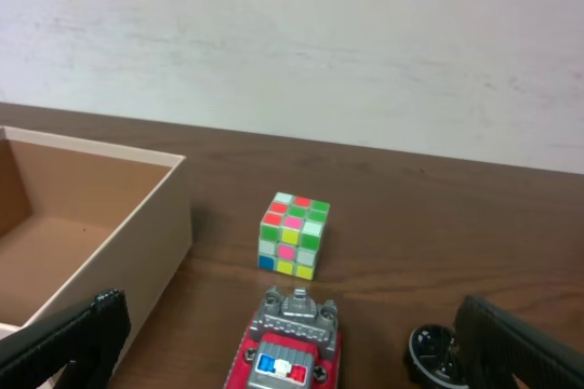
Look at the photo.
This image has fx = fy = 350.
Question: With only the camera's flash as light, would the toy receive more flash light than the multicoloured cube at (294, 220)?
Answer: yes

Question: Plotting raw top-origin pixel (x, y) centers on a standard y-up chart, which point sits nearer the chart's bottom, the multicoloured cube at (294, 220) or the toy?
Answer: the multicoloured cube

